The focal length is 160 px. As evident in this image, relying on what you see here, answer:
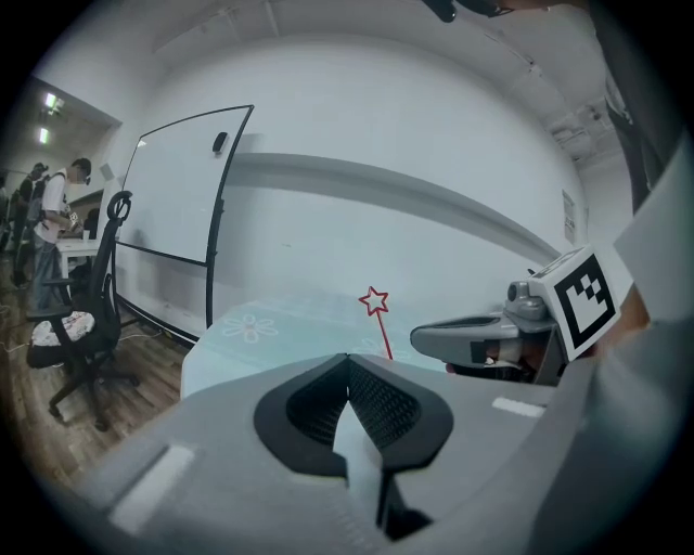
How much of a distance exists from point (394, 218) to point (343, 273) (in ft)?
1.538

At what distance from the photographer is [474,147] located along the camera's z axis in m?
0.777

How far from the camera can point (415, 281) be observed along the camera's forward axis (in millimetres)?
1014

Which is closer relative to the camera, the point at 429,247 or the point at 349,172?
the point at 349,172

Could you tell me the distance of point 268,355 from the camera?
316 millimetres

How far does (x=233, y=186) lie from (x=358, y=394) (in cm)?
130.4

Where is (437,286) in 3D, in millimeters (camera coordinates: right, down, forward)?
(604, 84, 1025)

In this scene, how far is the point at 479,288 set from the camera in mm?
1046

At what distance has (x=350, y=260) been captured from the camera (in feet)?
3.223

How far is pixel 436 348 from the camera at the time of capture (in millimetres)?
140

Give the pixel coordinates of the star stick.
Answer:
(376,305)

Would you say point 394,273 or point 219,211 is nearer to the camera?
point 219,211

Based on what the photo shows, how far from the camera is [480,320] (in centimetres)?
15.7

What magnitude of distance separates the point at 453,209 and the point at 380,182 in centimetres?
55.1

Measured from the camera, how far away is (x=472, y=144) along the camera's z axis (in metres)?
0.774

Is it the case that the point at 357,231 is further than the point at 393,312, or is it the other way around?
the point at 357,231

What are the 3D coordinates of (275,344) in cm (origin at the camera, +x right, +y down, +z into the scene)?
(-17.6, 17.1, 36.4)

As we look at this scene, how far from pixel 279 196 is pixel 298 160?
0.248 metres
